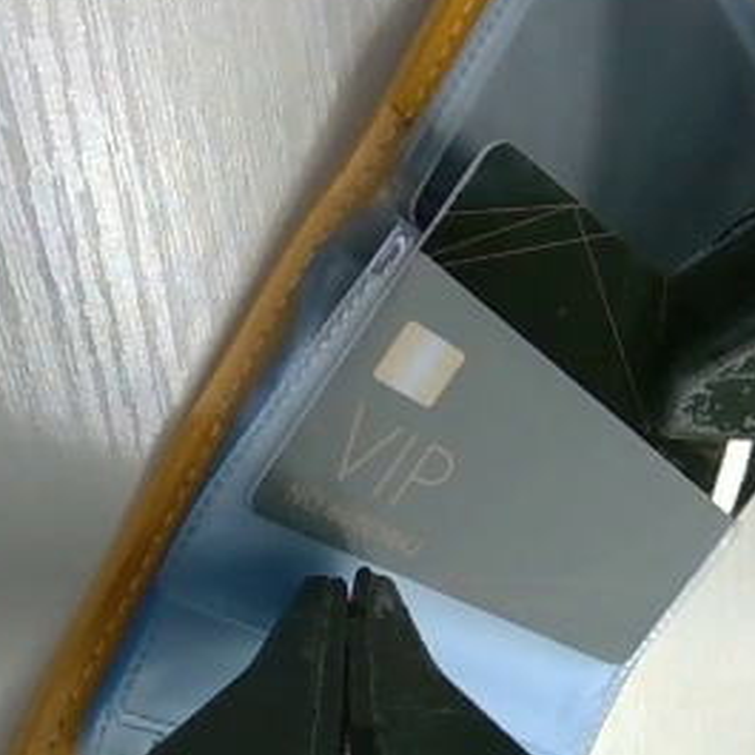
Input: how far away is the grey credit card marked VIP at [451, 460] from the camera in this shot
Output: Around 0.152 m.
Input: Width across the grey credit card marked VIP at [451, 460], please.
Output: It's about 0.035 m across.
